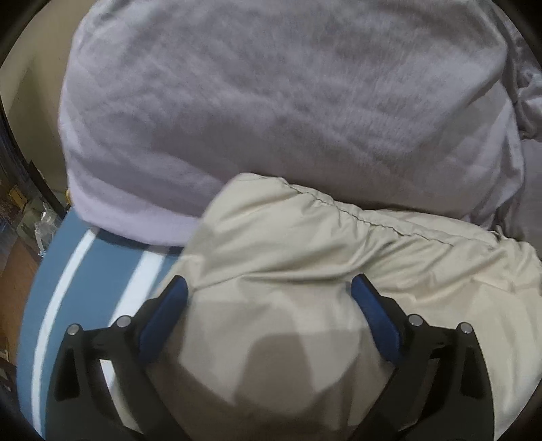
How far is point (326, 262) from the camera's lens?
114 mm

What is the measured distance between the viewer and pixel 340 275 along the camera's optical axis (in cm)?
11.3

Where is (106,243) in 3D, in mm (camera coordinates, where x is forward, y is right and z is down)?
(152, -157, 21)

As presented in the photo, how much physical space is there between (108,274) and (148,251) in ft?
0.154

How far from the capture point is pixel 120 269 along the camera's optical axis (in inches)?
5.44

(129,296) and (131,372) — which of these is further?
(129,296)

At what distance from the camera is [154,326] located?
0.071 metres

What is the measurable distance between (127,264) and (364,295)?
176 mm

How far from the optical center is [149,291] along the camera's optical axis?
5.09 inches

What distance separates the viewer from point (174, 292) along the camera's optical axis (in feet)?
0.301

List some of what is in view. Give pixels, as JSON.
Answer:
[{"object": "puffy beige padded garment", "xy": [305, 244]}, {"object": "large lilac quilt", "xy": [271, 101]}]

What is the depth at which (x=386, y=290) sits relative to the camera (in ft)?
0.373

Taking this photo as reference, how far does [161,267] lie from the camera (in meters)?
0.141

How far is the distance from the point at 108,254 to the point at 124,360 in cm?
14.3

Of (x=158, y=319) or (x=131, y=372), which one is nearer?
(x=131, y=372)

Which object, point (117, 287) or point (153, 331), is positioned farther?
point (117, 287)

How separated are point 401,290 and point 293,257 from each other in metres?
0.077

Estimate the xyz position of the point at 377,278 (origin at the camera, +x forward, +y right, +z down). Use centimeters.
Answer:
(11.6, 6.8, 3.6)
